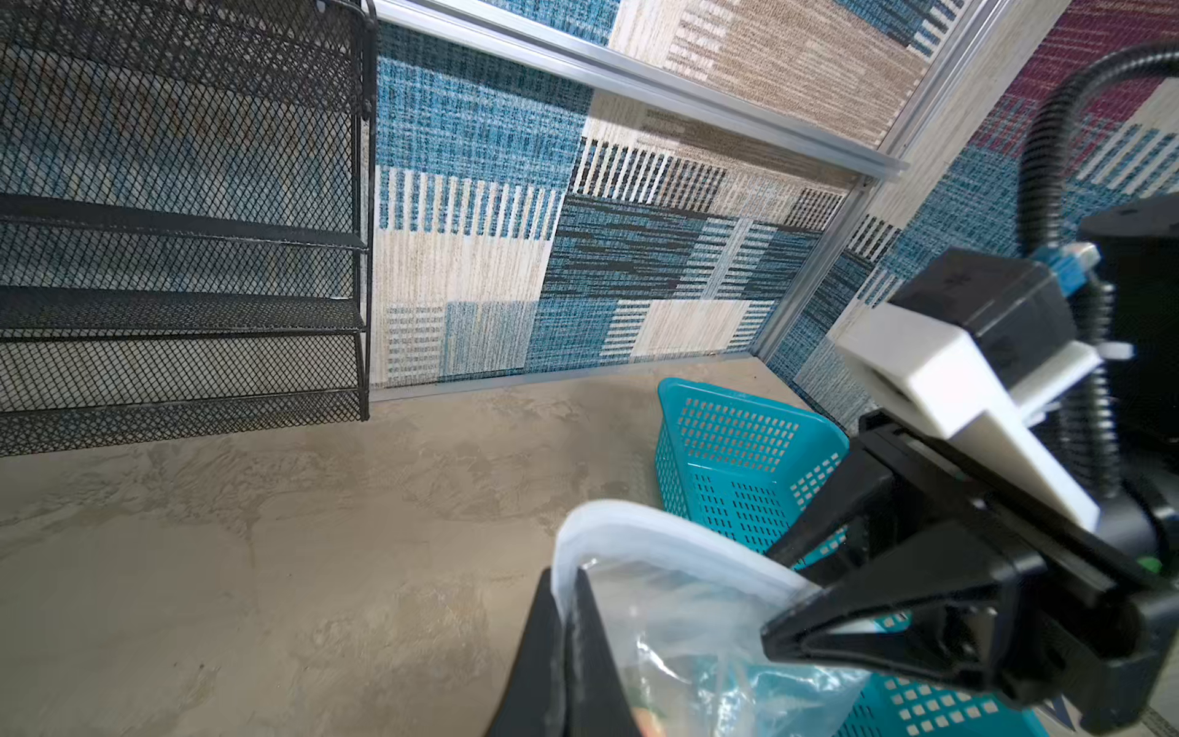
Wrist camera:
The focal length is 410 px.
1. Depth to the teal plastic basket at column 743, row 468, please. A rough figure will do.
about 58 centimeters
